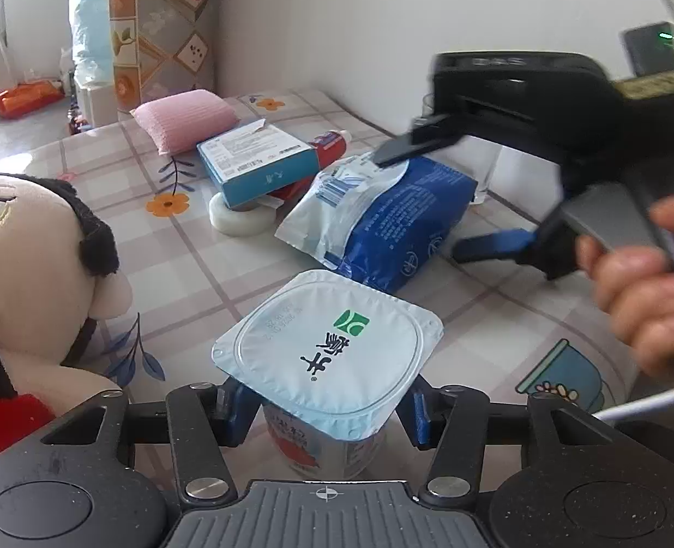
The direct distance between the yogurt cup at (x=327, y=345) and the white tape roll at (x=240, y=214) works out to 17.1 cm.
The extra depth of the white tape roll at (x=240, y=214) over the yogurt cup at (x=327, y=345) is 14.7 cm.
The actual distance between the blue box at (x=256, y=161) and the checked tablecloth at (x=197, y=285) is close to 9.6 cm.
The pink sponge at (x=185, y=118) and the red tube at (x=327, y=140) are 13.6 cm apart.
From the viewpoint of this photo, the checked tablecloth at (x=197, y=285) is 23.3 cm away.
